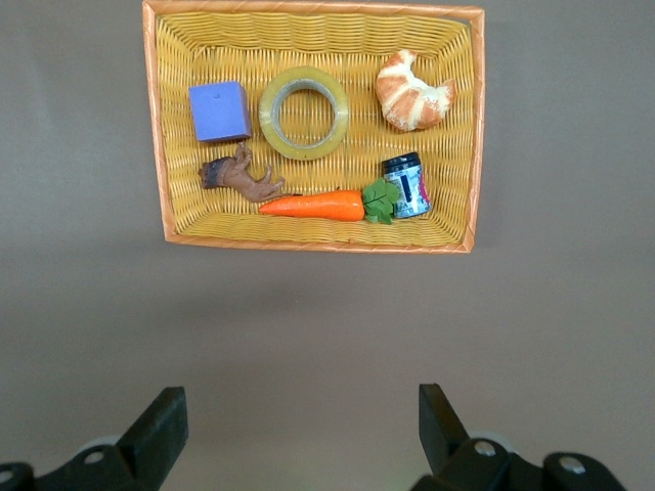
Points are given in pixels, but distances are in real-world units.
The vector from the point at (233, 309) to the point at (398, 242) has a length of ten inches.
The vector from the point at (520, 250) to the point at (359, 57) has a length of thirteen inches.
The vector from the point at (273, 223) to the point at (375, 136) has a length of seven inches.
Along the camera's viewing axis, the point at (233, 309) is twenty-three inches out.
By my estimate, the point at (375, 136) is twenty-one inches from the camera.
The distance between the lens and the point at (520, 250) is twenty-two inches.
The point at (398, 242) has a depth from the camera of twenty inches.
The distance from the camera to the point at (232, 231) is twenty inches.
